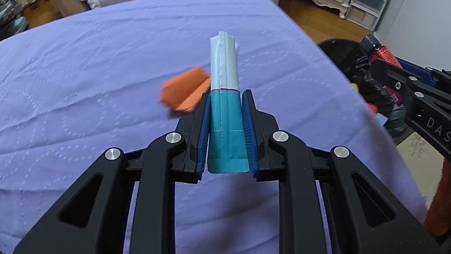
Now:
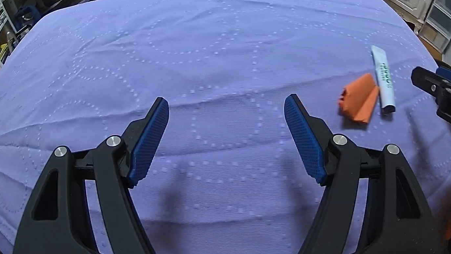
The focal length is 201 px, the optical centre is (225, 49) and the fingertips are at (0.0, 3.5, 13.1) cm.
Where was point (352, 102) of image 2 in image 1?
[170, 94]
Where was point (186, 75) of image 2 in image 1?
[64, 86]
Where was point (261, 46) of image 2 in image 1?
[116, 57]
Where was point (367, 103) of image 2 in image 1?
[194, 93]
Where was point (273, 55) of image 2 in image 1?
[123, 63]
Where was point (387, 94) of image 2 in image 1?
[215, 83]
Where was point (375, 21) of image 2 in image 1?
[238, 15]
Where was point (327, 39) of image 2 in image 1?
[174, 42]
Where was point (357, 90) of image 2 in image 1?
[179, 83]
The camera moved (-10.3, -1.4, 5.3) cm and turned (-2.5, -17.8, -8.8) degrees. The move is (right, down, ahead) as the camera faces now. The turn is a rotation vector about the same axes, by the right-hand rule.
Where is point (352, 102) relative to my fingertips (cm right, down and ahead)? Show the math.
Same point in image 1: (170, 94)
Lens distortion: too large to triangulate
Estimated depth ~ 13.7 cm
Right of the camera ~ 10.3 cm
Down from the camera ~ 4.4 cm
Offset = (right, down, depth) - fingertips = (10.3, 4.4, 13.7) - (0.0, 3.5, 13.1) = (10.3, 0.9, 0.6) cm
If I closed now, would that point be between the fingertips? no
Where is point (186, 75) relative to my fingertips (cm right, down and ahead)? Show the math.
Same point in image 1: (64, 86)
Lens distortion: too large to triangulate
Estimated depth ~ 19.1 cm
Right of the camera = (x - centre x) * depth / focal length = (186 - 225) * 19.1 / 201 = -3.7 cm
Down from the camera = (y - centre y) * depth / focal length = (75 - 49) * 19.1 / 201 = 2.5 cm
Offset = (right, down, depth) - fingertips = (-3.7, 2.5, 19.1) - (0.0, 3.5, 13.1) = (-3.7, -1.0, 6.0) cm
If I closed now, would that point be between the fingertips? no
